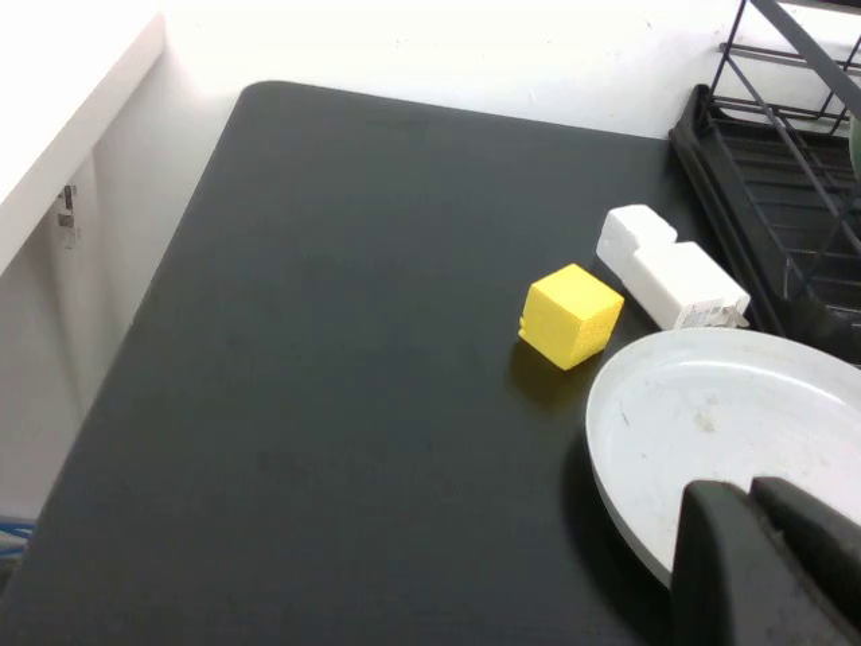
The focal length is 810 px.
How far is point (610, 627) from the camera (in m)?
0.317
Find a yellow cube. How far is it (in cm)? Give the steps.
Pixel: (572, 310)
Edge pixels: (542, 353), (595, 277)
Span in pixels = √((595 - 542)² + (353 - 277)²) = 93 px
True span ≈ 5.0 cm
Distance from the camera = focal length · true span / span in pixels = 810 · 5.0 / 93 = 43.5 cm
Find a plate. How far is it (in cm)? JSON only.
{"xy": [733, 407], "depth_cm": 42.7}
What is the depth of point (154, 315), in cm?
42.1
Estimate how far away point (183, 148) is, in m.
0.711
